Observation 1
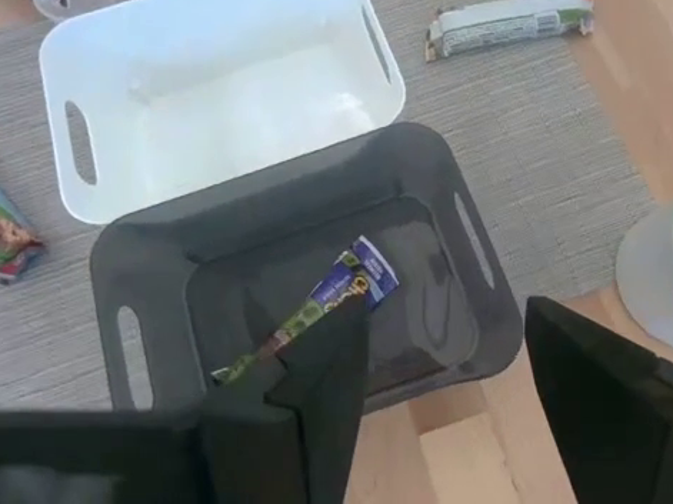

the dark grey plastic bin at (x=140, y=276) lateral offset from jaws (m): left by 0.15
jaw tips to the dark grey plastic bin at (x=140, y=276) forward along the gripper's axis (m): 0.13
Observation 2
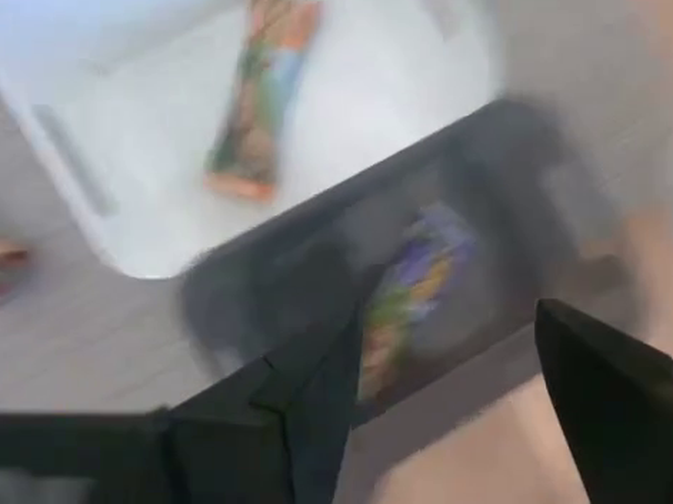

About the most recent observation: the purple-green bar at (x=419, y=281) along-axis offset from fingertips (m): 0.15
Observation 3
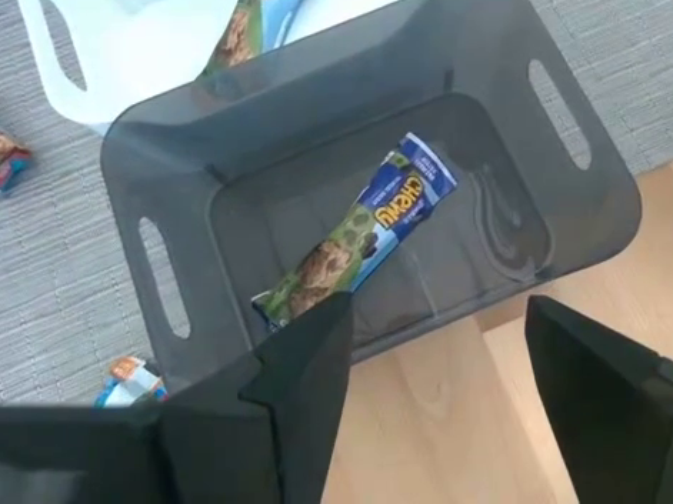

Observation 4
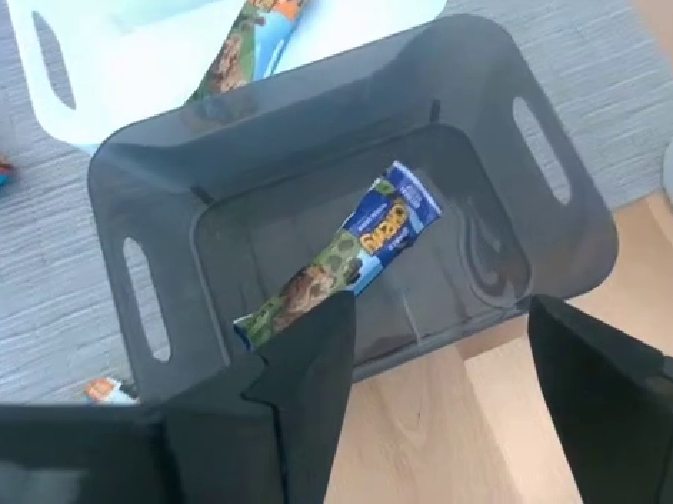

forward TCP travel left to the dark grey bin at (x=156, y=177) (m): 0.12
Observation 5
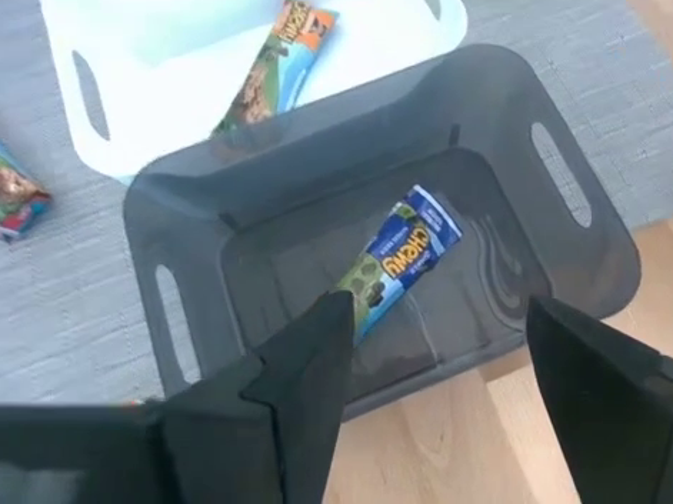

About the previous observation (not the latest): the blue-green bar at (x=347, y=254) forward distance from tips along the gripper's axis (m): 0.12
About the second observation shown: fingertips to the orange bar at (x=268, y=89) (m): 0.20
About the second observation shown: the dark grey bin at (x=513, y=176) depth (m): 0.28
